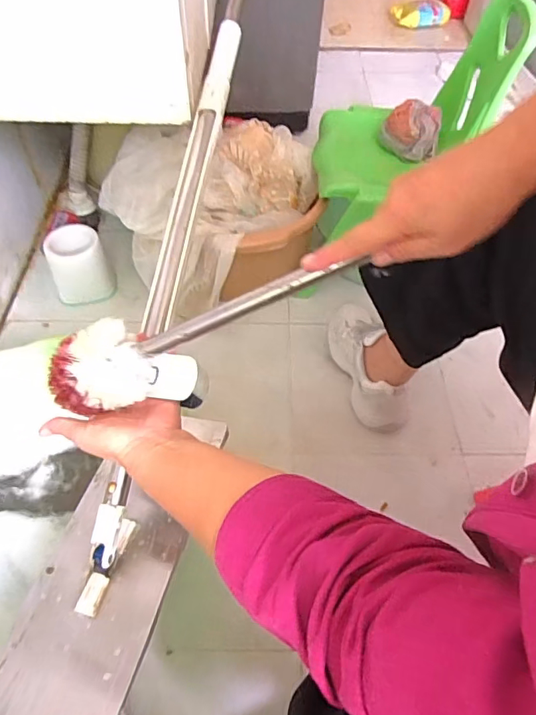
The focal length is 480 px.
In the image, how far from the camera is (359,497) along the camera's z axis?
0.81 metres

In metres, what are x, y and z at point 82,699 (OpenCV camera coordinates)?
(-0.175, 0.323, 0.458)

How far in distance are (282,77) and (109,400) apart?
119.8 cm

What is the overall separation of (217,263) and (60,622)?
61.1 cm

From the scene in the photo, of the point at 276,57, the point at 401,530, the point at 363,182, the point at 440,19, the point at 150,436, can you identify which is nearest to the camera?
the point at 401,530

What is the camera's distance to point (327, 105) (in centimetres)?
169.4

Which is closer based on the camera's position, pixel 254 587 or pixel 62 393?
pixel 254 587

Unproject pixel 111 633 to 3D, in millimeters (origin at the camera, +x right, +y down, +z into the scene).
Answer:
(-163, 286, 502)

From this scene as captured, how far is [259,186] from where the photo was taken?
2.912 feet

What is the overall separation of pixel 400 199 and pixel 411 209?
1.3 cm

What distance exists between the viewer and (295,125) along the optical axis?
1439mm

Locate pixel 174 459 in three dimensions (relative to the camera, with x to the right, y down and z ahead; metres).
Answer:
(-0.079, 0.086, 0.409)

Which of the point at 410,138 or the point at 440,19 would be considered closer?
the point at 410,138

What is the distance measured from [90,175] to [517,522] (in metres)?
1.16

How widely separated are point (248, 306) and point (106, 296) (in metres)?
0.70

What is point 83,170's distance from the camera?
1.11m

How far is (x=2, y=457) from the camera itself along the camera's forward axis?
2.464 feet

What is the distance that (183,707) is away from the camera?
0.64 metres

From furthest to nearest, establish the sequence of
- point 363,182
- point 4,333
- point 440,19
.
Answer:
point 440,19
point 4,333
point 363,182

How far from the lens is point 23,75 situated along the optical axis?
655 mm

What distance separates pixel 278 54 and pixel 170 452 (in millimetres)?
1246

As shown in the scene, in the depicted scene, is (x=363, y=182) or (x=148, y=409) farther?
(x=363, y=182)

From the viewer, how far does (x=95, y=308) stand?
1031mm
